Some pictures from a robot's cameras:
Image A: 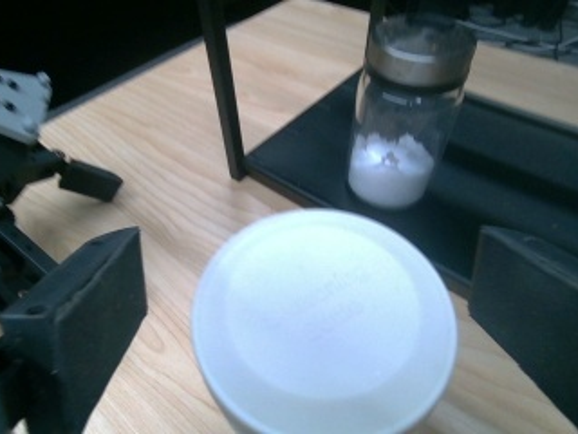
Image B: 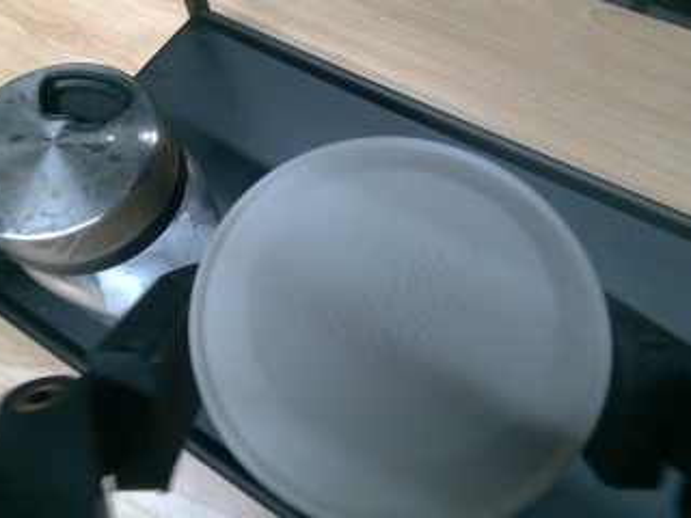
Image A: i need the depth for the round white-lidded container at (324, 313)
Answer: 8.2cm
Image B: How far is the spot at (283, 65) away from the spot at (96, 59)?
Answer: 13.4cm
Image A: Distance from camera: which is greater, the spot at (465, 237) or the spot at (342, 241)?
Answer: the spot at (465, 237)
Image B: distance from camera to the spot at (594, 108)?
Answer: 30.5cm
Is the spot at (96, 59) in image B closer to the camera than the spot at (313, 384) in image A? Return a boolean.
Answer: false
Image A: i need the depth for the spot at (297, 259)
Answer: 9.1cm
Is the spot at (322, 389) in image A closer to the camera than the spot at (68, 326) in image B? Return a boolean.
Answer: true
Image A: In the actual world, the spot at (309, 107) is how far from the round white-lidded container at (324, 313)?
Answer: 30.2cm
